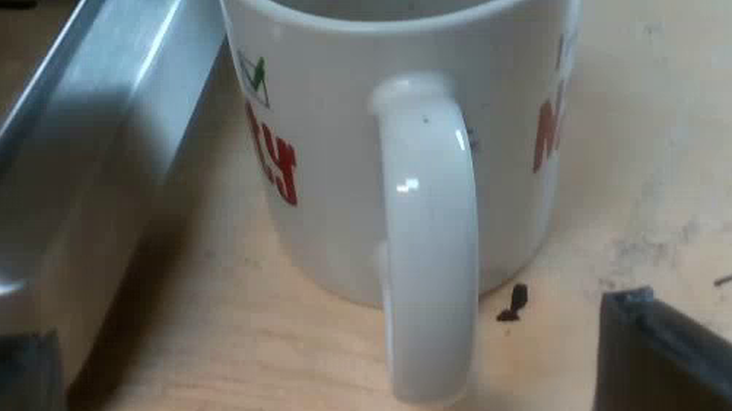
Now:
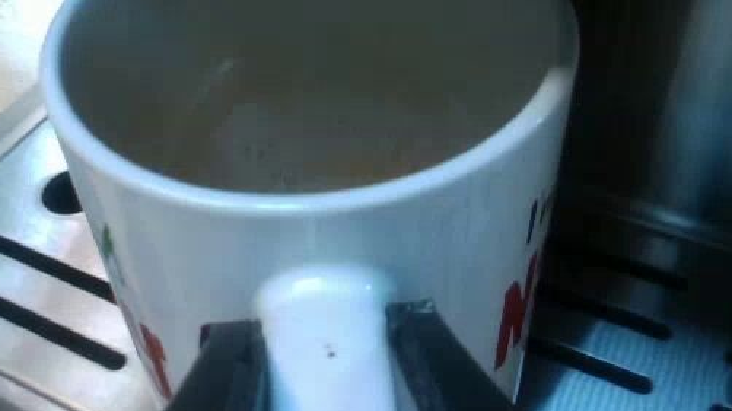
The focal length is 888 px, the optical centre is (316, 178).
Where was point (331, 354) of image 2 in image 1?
moved
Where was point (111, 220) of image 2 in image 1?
moved
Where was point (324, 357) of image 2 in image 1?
moved
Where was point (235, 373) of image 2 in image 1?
on the gripper
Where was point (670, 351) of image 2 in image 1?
out of view
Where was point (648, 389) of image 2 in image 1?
out of view
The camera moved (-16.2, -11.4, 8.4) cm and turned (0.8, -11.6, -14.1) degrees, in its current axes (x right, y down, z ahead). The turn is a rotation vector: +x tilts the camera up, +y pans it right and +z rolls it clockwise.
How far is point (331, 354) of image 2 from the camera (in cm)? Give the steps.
In image 1: it moved, so can't triangulate
Depth ≈ 10.4 cm
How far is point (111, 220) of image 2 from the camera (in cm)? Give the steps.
In image 1: it moved, so can't triangulate
Depth ≈ 12.9 cm
